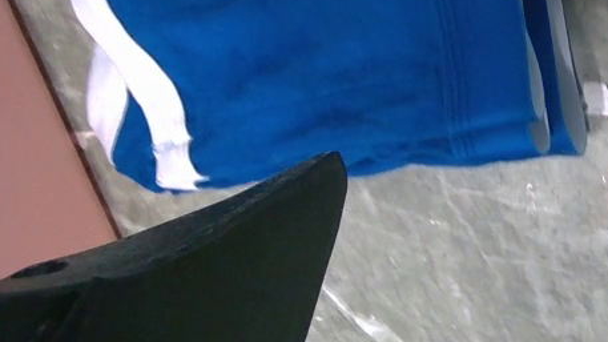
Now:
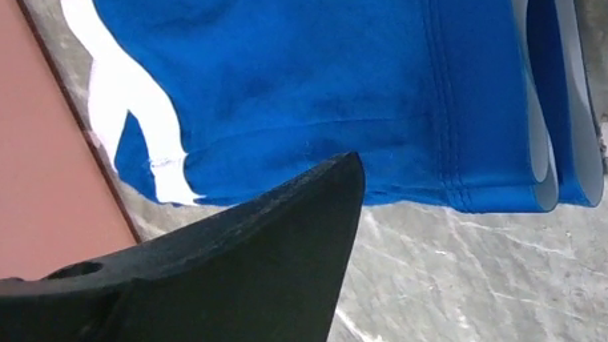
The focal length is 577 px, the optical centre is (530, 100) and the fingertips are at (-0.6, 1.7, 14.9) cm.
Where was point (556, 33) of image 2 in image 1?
[544, 4]
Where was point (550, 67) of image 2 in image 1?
[539, 34]
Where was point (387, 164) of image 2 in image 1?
[398, 119]
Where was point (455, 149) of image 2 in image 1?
[463, 98]
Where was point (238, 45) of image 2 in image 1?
[248, 29]
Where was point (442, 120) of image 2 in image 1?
[450, 76]
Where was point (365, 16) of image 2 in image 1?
out of view
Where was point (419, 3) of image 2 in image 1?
out of view
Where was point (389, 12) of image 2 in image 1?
out of view
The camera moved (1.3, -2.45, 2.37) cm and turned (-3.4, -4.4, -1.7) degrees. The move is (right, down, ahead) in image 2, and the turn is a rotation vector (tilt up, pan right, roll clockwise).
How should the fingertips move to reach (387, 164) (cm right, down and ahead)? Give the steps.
Match in image 1: (398, 119)
Lens distortion: small
Without the rotation = (398, 119) rotated by (3.4, 4.4, 1.7) degrees = (444, 81)
Disparity in y = 81 - 164 = -83 px
Pixels from centre = 81 - 100 = -19 px
Depth = (focal length * move down - pixels from centre * move ahead) / disparity = (577 * (-2.45) - (-19) * 2.37) / (-83) = (-1413.65 - (-45.03)) / (-83) = -1368.62 / (-83) = 16.5 cm
Right of the camera = (x - centre x) * depth / focal length = (387 - 530) * 16.5 / 577 = -4.1 cm
Down from the camera = (y - centre y) * depth / focal length = (164 - 100) * 16.5 / 577 = 1.8 cm
Offset = (right, down, depth) - fingertips = (-4.1, 1.8, 16.5) - (-0.6, 1.7, 14.9) = (-3.5, 0.1, 1.6) cm
Is that point where the fingertips would close? maybe
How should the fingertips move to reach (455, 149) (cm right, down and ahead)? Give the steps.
Match in image 1: (463, 98)
Lens distortion: small
Without the rotation = (463, 98) rotated by (3.4, 4.4, 1.7) degrees = (508, 62)
Disparity in y = 62 - 149 = -87 px
Pixels from centre = 62 - 100 = -38 px
Depth = (focal length * move down - pixels from centre * move ahead) / disparity = (577 * (-2.45) - (-38) * 2.37) / (-87) = (-1413.65 - (-90.06)) / (-87) = -1323.59 / (-87) = 15.2 cm
Right of the camera = (x - centre x) * depth / focal length = (455 - 530) * 15.2 / 577 = -2.0 cm
Down from the camera = (y - centre y) * depth / focal length = (149 - 100) * 15.2 / 577 = 1.3 cm
Offset = (right, down, depth) - fingertips = (-2.0, 1.3, 15.2) - (-0.6, 1.7, 14.9) = (-1.4, -0.4, 0.3) cm
Is that point where the fingertips would close? maybe
